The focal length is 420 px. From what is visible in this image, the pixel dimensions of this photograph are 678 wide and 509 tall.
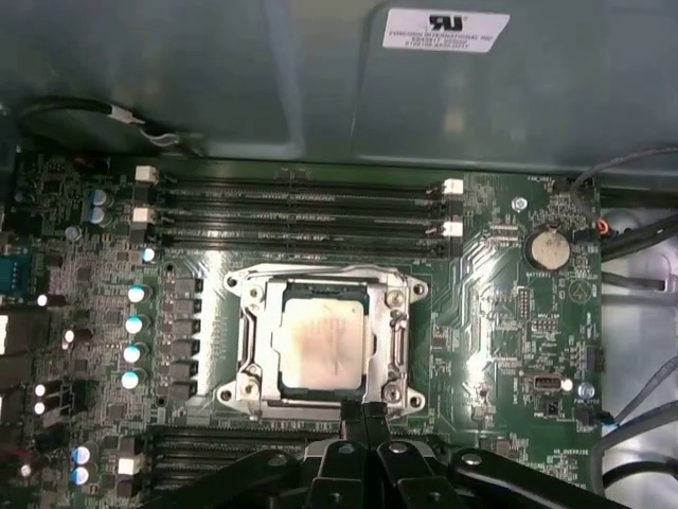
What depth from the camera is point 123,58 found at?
13.3cm

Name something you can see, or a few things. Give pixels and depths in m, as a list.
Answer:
- cpu cover [397,335]: 0.206 m

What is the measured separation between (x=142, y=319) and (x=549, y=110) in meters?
0.197

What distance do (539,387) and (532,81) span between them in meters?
0.139

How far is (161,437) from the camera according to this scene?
0.200 metres

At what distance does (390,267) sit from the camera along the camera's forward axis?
0.213m

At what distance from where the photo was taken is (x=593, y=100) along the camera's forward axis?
14.2 cm

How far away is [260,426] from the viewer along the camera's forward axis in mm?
205

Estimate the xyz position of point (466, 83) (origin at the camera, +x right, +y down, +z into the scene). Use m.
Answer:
(0.042, -0.057, 0.135)

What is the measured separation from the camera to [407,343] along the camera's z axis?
0.207 meters

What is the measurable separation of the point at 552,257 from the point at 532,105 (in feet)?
0.299

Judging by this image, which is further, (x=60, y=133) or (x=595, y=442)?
(x=595, y=442)

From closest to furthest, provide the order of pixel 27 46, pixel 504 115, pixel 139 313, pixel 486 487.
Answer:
pixel 486 487 → pixel 27 46 → pixel 504 115 → pixel 139 313

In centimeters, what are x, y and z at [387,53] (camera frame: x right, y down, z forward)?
(1.5, -5.9, 12.0)

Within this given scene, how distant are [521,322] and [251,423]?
0.145m

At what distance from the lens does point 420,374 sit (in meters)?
0.211

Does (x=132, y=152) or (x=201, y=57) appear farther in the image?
(x=132, y=152)

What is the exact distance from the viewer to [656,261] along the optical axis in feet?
0.775
